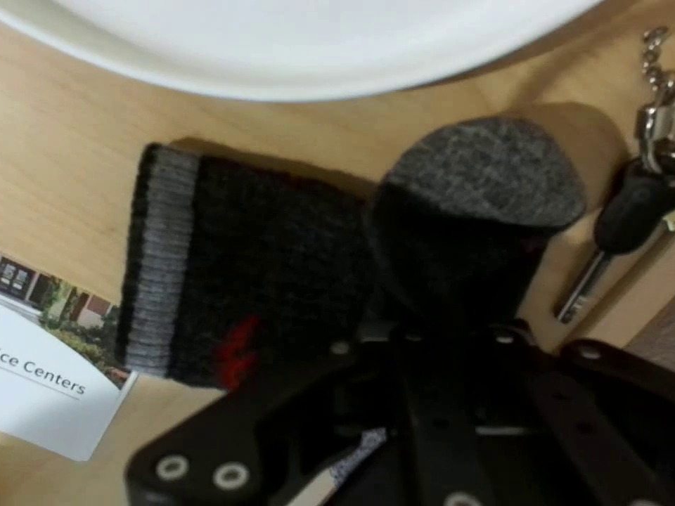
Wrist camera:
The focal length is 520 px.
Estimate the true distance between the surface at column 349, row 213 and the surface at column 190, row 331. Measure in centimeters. 6.3 centimeters
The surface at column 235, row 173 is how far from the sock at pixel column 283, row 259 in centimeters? 3.0 centimeters
